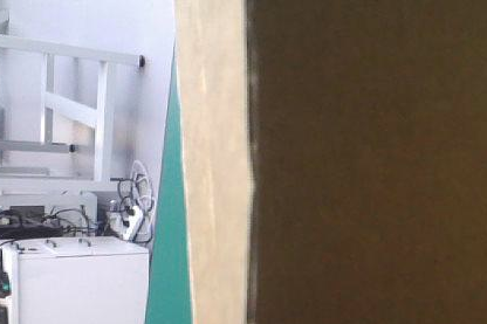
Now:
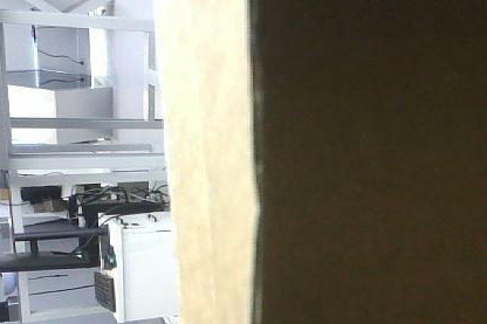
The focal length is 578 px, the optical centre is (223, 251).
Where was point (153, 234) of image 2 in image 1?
[53, 260]
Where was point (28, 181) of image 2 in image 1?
out of view
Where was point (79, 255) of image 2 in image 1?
out of view
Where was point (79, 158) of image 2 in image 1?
out of view
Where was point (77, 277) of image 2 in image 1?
out of view
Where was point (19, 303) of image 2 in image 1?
out of view
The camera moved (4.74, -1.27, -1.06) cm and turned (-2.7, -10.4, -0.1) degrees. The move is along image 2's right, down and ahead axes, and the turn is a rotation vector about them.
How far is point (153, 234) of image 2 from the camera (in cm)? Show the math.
In image 1: (53, 260)
Lens distortion: small
Corrected for the turn = (53, 260) rotated by (2.7, 10.4, 0.1) degrees = (162, 233)
Shift in x = 162 - 153 = 9 px, too small to triangulate
Depth by eye ≈ 341.0 cm
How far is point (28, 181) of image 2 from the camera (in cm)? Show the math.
In image 1: out of view, so can't triangulate
Depth by eye ≈ 345.1 cm
